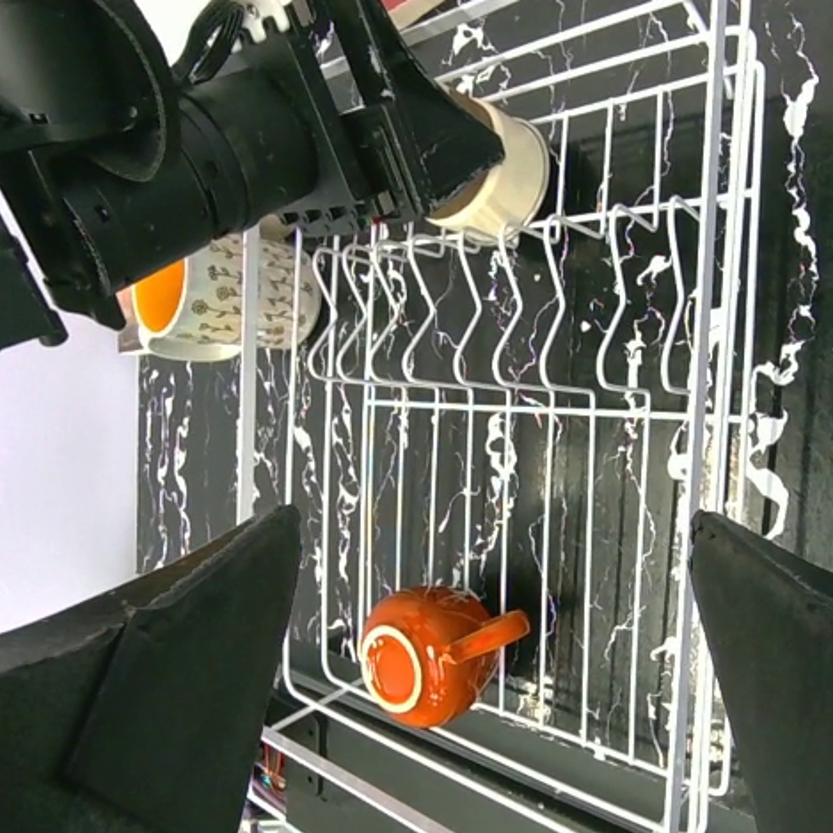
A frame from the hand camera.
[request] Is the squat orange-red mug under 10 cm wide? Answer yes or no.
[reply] yes
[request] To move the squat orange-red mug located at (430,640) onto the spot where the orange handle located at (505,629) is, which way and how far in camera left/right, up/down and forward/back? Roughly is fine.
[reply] right: 4 cm, then up: 1 cm, then forward: 0 cm
